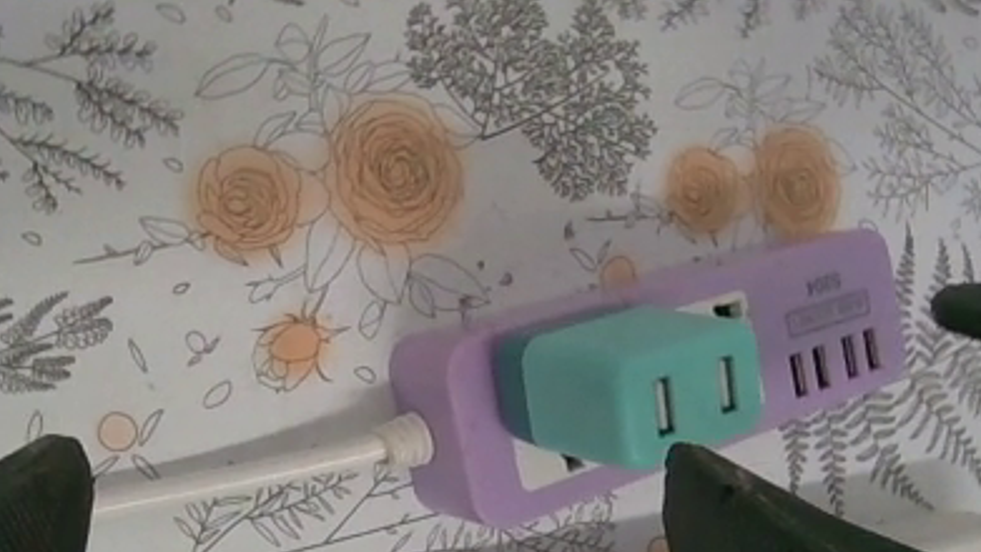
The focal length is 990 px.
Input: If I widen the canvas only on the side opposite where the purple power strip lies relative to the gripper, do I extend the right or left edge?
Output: left
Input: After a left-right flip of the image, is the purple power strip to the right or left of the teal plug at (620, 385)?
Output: left
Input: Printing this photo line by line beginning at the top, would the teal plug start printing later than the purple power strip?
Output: yes
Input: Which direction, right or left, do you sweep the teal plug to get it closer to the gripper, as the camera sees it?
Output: left
